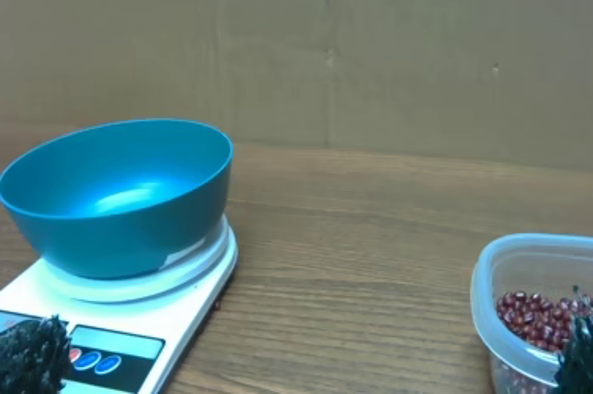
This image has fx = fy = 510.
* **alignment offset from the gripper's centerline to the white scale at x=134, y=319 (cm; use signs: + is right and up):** (-12, -17)
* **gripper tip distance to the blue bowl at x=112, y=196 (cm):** 40
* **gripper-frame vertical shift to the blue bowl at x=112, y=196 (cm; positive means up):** -14
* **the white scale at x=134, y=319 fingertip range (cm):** 28
